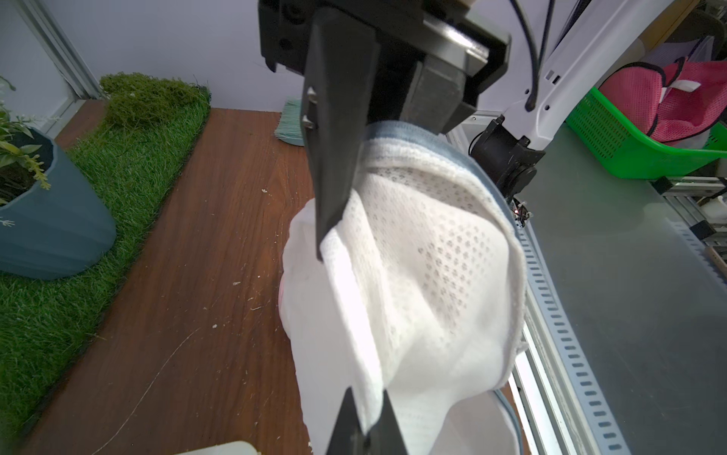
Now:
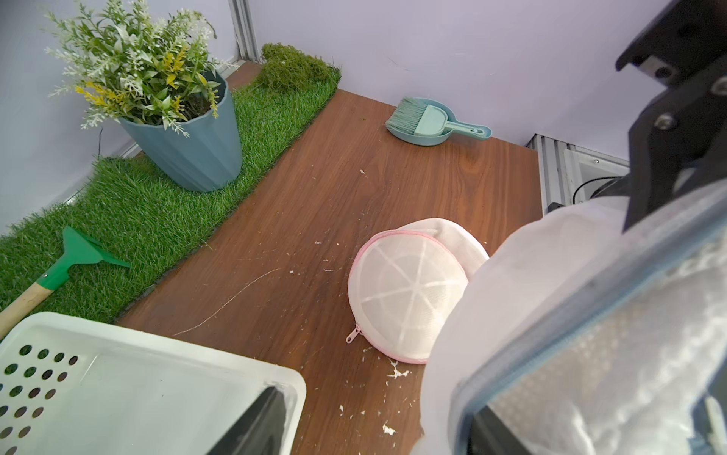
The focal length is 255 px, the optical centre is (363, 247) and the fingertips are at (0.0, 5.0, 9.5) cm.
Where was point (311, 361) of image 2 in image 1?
[264, 412]
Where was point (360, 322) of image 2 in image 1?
[302, 349]
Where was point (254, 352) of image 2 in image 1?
[197, 432]
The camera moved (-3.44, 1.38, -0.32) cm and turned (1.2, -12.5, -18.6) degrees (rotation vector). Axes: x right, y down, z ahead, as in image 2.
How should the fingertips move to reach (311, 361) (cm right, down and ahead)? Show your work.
Same point in image 1: (264, 412)
Lens distortion: small, but non-square pixels can throw off triangulation
Estimated depth ~ 30.6 cm
Right of the camera ~ -6.3 cm
Down from the camera ~ 12.7 cm
Offset = (right, down, depth) - fingertips = (-6.3, 12.7, 30.6) - (0.0, 5.0, 9.5) = (-6.3, 7.7, 21.1) cm
Between the fingers? no
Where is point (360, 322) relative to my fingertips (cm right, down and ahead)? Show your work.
Same point in image 1: (302, 349)
Lens distortion: small, but non-square pixels can throw off triangulation
Estimated depth ~ 31.6 cm
Right of the camera ~ -0.5 cm
Down from the camera ~ 8.7 cm
Offset = (right, down, depth) - fingertips = (-0.5, 8.7, 31.6) - (0.0, 5.0, 9.5) = (-0.5, 3.7, 22.1) cm
Between the fingers? no
